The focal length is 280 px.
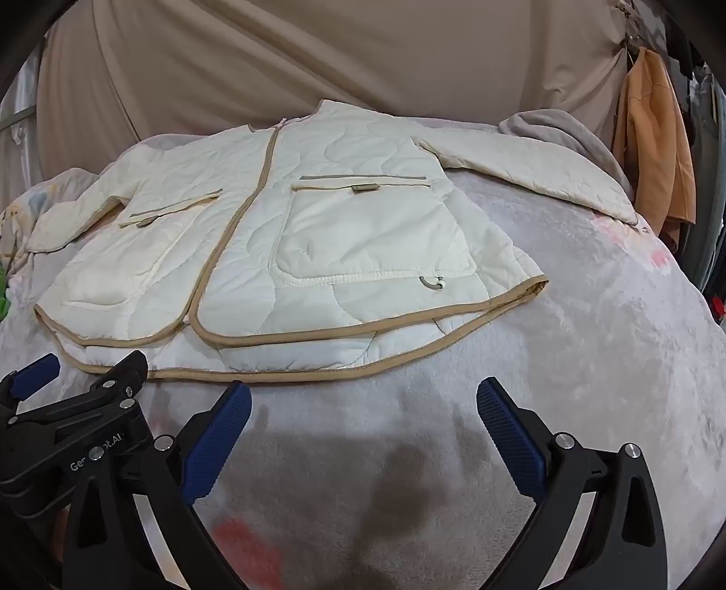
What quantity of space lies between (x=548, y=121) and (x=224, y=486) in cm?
75.7

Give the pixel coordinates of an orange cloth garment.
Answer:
[654,150]

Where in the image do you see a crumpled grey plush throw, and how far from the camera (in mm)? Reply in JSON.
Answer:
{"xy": [558, 132], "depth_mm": 410}

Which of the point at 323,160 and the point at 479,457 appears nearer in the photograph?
the point at 479,457

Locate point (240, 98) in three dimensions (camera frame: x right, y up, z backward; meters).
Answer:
(-0.274, 0.458, -0.451)

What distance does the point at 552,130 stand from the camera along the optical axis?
415 millimetres

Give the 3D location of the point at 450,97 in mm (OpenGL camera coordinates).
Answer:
(198, 478, -495)

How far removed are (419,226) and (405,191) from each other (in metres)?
0.072

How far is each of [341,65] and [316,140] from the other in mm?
236

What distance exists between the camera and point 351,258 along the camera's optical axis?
7.37 inches

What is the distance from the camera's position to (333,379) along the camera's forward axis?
14.6cm

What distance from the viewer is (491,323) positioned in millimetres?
177

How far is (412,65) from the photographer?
0.428 m

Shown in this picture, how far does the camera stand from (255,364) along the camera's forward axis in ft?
0.472

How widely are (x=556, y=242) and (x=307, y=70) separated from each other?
0.566 metres

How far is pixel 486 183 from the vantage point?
14.23 inches

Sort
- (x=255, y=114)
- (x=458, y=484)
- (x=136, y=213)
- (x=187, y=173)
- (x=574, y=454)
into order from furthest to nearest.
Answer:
(x=255, y=114) > (x=187, y=173) > (x=136, y=213) > (x=458, y=484) > (x=574, y=454)

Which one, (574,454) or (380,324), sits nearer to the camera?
(574,454)

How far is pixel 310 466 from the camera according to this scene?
117 mm
